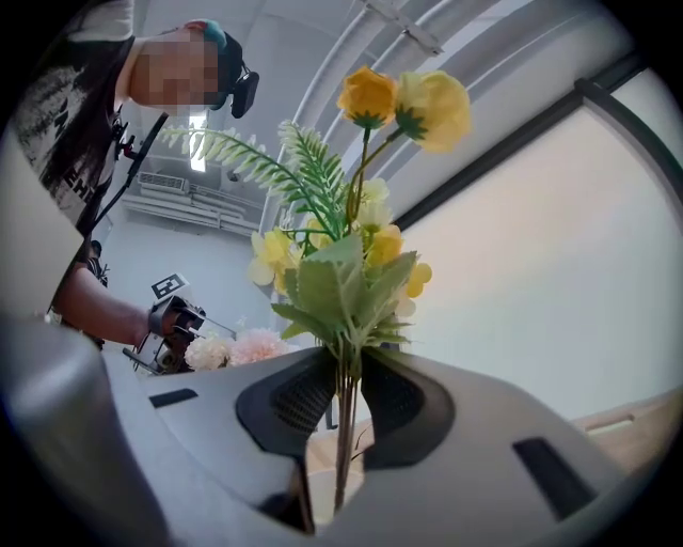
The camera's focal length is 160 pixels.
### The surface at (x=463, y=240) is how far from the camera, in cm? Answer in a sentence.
Seen from the camera, the surface at (x=463, y=240) lies at a depth of 70.4 centimeters.

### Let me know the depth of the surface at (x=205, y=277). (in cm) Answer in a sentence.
Measured from the camera, the surface at (x=205, y=277) is 196.2 centimeters away.

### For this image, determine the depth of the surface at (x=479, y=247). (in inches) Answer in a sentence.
The surface at (x=479, y=247) sits 24.7 inches from the camera.

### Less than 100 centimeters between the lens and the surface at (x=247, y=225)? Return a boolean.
False

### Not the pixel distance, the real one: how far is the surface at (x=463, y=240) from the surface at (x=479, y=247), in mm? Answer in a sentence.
From the surface at (x=463, y=240) to the surface at (x=479, y=247) it is 93 millimeters.

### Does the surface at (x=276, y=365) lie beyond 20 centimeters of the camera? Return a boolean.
False

